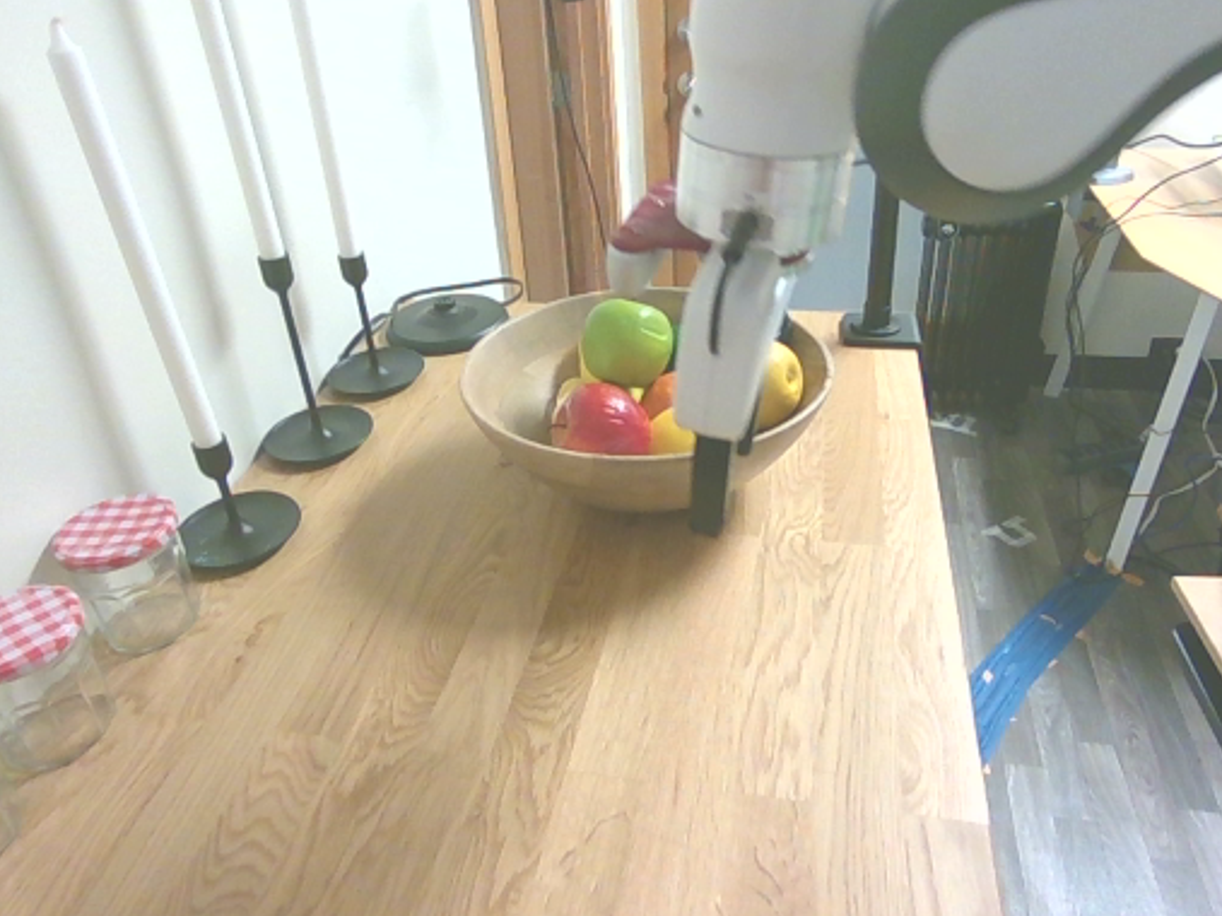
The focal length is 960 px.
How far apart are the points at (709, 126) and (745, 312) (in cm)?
9.4
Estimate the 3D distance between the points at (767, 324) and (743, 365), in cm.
5.3
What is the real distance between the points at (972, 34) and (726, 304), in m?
0.15
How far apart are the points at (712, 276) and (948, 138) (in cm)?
13.4
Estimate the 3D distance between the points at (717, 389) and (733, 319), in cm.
3.5
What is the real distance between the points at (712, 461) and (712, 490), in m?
0.02
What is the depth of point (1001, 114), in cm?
33.4
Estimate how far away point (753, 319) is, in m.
0.44
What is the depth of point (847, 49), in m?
0.42
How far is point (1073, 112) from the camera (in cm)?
33.2
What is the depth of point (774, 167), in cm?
44.8
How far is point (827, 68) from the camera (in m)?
0.43
